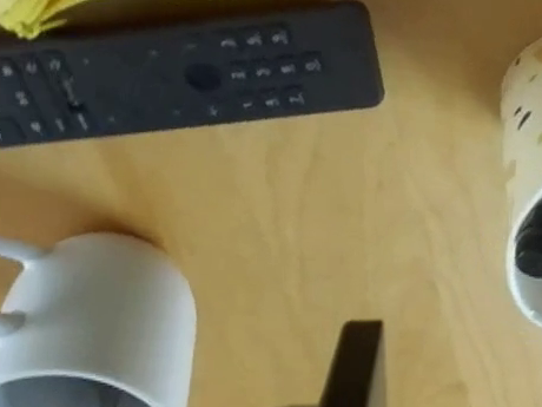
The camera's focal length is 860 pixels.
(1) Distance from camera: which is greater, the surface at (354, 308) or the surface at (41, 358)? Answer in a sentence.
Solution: Comparing the surface at (41, 358) and the surface at (354, 308), the more distant object is the surface at (354, 308).
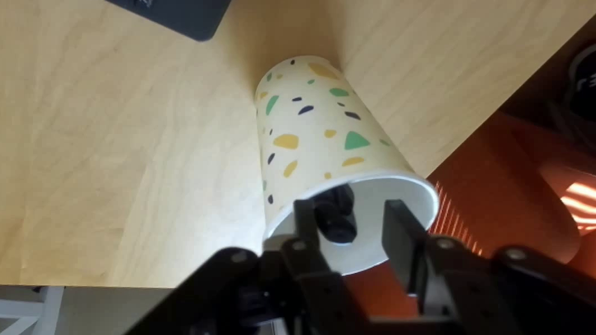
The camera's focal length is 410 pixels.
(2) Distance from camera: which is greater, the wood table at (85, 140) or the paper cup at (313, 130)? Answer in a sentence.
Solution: Comparing the paper cup at (313, 130) and the wood table at (85, 140), the more distant object is the wood table.
